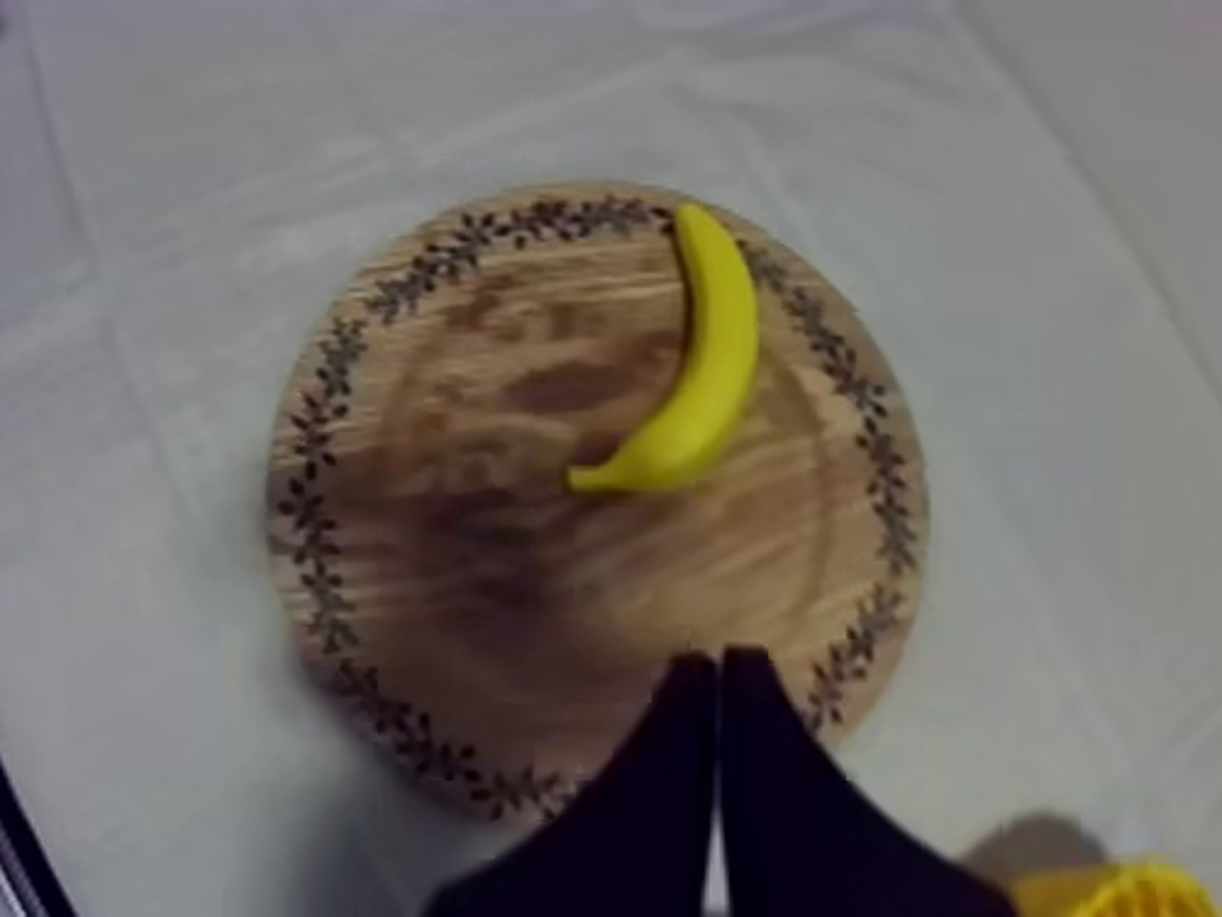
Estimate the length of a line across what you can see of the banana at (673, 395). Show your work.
Actual size ≈ 12.3 cm
Edge pixels: (636, 488), (736, 245)
Size in the image = sqrt((736 - 636)^2 + (488 - 245)^2) = 263 px
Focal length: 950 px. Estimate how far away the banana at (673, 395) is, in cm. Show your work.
Depth = focal length * actual size / size in the image = 950 * 12.3 / 263 = 44.4 cm
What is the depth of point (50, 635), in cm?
33.1
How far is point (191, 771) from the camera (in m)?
0.340
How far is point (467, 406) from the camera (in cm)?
41.5
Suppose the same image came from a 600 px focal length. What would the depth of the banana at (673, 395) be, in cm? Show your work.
Depth = focal length * actual size / size in the image = 600 * 12.3 / 263 = 28.1 cm
